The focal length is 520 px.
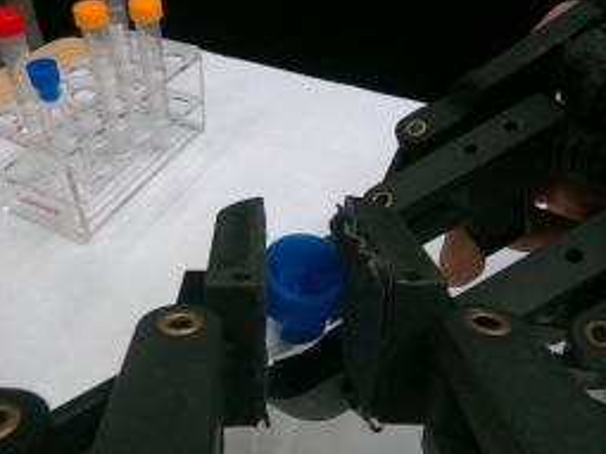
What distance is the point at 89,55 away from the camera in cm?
33.7

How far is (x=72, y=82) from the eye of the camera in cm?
34.6

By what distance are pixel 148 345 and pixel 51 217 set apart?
32.0cm

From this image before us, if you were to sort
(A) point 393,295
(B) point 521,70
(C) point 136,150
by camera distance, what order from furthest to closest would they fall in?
1. (C) point 136,150
2. (B) point 521,70
3. (A) point 393,295

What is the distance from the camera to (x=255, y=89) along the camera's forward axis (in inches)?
19.48

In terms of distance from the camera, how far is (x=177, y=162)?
40.2 cm

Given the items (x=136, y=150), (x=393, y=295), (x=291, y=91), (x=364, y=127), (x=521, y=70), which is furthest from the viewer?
(x=291, y=91)

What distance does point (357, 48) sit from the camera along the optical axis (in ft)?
3.082

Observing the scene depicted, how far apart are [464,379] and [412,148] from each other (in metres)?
0.080

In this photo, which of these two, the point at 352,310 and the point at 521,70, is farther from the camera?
the point at 521,70

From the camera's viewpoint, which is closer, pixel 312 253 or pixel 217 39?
pixel 312 253

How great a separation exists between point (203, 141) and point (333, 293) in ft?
1.123

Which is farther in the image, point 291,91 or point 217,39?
point 217,39

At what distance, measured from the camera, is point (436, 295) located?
7.4 cm

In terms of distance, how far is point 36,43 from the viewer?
1.901m

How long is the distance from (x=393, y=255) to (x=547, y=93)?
0.281 ft

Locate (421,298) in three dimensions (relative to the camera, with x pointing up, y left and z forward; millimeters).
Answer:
(-10, -16, 74)

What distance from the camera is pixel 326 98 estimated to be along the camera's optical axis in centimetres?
48.6

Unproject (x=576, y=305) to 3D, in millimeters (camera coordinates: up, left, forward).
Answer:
(-15, -53, 105)

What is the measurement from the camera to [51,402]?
25.0cm

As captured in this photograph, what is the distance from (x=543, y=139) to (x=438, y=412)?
0.260 feet

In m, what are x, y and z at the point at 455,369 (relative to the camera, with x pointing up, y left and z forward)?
(-0.018, -0.019, 0.067)

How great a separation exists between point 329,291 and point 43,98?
237mm
